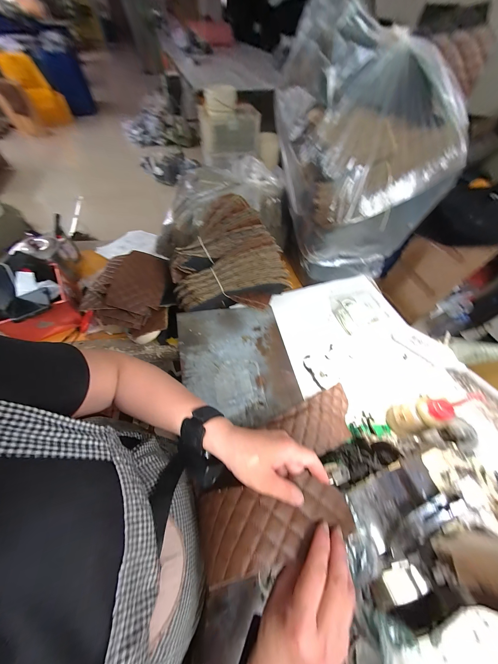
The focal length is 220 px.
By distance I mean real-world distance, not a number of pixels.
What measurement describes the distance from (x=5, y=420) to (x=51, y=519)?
7.5cm

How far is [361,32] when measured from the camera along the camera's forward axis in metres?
0.340

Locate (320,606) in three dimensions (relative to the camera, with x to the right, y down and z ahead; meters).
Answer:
(0.063, 0.242, 0.192)

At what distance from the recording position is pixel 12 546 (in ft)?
0.427

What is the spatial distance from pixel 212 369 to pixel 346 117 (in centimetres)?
54.6

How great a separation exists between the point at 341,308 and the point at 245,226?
0.324m

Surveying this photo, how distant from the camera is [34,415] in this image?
0.550 ft

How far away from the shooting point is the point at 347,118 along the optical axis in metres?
0.392

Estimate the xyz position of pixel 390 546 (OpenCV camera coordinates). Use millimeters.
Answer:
(158, 239, 242)

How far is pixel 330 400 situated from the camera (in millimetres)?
411

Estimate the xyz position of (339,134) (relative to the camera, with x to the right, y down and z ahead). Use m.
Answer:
(0.168, -0.366, 0.402)

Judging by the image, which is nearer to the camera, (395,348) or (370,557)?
(370,557)

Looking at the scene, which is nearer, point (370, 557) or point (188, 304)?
point (370, 557)

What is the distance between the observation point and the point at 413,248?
4.592 feet

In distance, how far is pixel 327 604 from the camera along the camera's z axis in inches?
7.55

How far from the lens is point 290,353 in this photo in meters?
0.524

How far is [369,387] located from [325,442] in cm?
20.6

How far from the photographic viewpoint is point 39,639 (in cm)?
12.1

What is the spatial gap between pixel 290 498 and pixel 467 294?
1.670m

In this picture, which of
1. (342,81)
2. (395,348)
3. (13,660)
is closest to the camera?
(13,660)

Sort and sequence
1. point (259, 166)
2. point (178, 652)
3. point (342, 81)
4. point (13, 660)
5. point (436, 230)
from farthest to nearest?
1. point (436, 230)
2. point (259, 166)
3. point (342, 81)
4. point (178, 652)
5. point (13, 660)

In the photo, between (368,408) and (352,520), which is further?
(368,408)

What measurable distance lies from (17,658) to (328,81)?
696 mm
